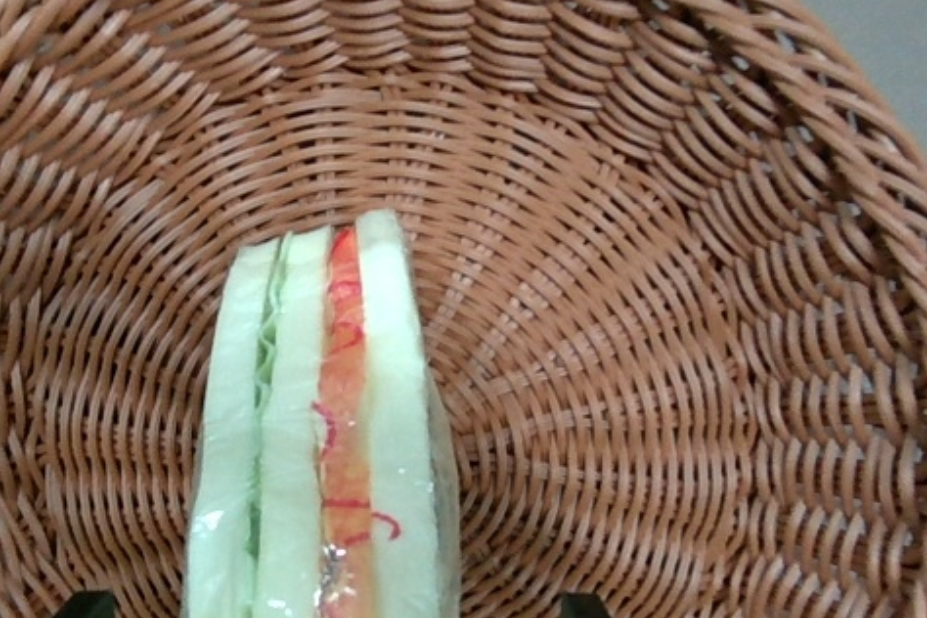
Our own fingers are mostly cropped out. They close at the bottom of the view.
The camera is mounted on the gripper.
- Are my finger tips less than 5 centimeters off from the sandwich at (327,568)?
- yes
